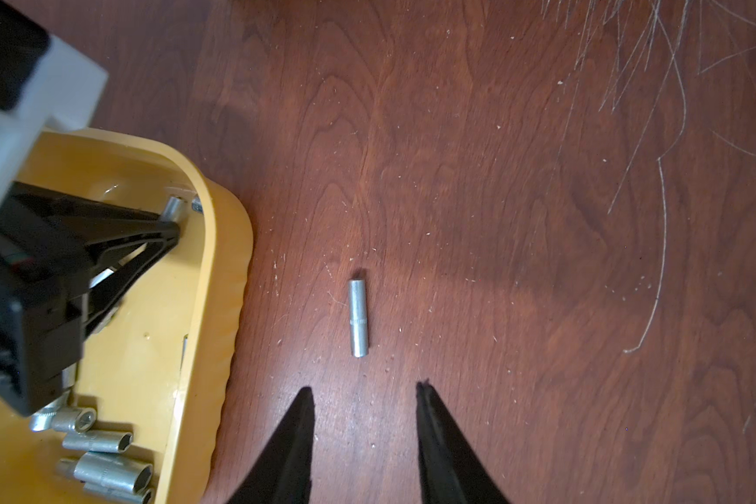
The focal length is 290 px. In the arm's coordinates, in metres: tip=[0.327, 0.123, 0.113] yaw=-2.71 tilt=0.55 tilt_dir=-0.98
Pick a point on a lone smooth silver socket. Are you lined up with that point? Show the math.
Lone smooth silver socket: at (358, 318)
Where the gripper would land: (389, 333)
Offset right in the image: about -0.020 m
Offset up in the image: about 0.010 m
Image right, in the arm's axes = (cos(yaw), sin(yaw)) = (cos(-2.71), sin(-2.71)) = (-0.908, -0.418)
Image up, in the arm's axes = (-sin(yaw), cos(yaw)) = (0.418, -0.908)
Move = offset right * image right + offset up * image up = -0.020 * (-0.908, -0.418) + 0.010 * (0.418, -0.908) = (0.022, -0.001) m
Goal = tip + move = (0.327, 0.123) + (0.022, -0.001) = (0.349, 0.122) m
Length of the move = sqrt(0.022^2 + (-0.001)^2) = 0.022 m
Lined up (within 0.02 m)? 0.022 >= 0.02, so no
